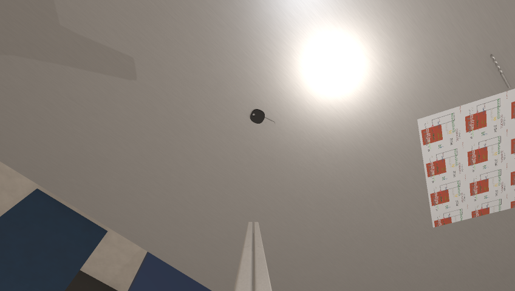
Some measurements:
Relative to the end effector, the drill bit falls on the right.
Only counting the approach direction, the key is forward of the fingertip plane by 25.4 cm.
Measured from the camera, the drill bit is 35.6 cm away.
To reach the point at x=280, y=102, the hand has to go right.
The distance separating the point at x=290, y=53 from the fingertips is 26.7 cm.
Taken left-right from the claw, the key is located 1.0 cm right.
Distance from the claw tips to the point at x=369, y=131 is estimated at 30.4 cm.
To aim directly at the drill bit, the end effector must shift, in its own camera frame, up.
